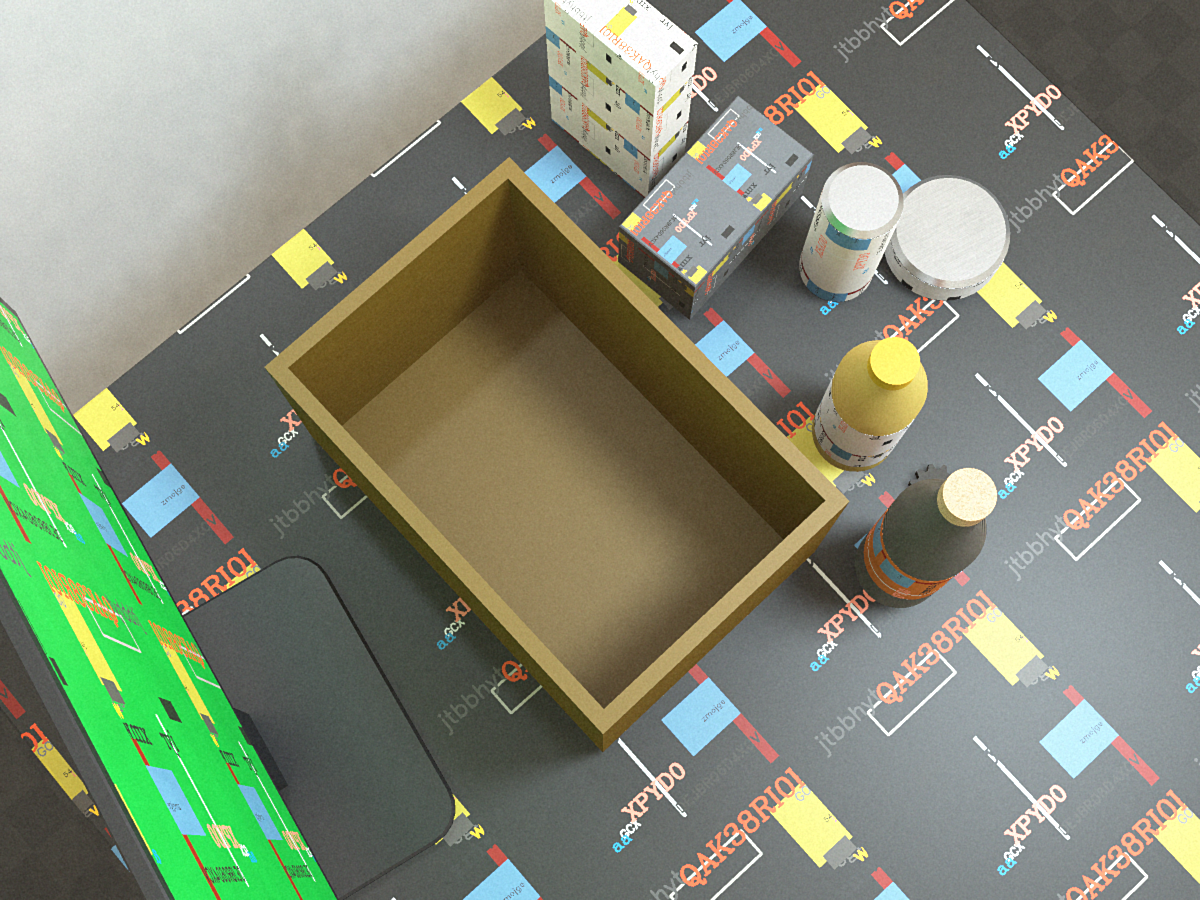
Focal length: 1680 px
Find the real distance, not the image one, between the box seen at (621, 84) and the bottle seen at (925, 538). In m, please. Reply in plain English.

Measured point to point, the box seen at (621, 84) and the bottle seen at (925, 538) are 0.349 meters apart.

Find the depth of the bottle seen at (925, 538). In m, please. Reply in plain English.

The bottle seen at (925, 538) sits 0.992 meters from the camera.

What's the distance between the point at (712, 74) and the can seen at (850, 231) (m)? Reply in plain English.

In the real scene, the point at (712, 74) and the can seen at (850, 231) are separated by 0.232 meters, point to point.

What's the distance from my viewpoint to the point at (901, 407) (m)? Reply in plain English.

In this image, the depth of the point at (901, 407) is roughly 1.045 meters.

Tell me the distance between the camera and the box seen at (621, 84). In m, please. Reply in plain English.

The camera's distance to the box seen at (621, 84) comes out to 1.080 meters.

